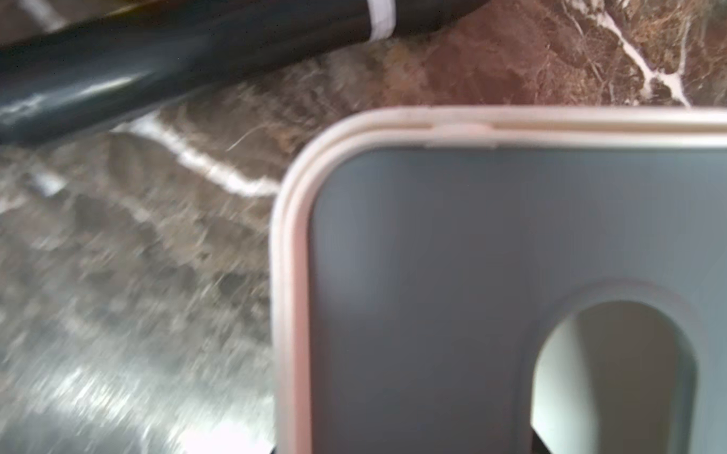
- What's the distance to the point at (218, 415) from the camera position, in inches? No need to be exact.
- 7 inches
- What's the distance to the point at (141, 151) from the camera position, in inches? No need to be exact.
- 6 inches
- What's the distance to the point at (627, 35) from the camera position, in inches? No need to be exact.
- 8 inches
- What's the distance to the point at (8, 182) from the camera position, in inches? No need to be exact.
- 6 inches
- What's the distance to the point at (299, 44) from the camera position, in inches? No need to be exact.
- 6 inches
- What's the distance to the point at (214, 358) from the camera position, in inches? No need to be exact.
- 7 inches
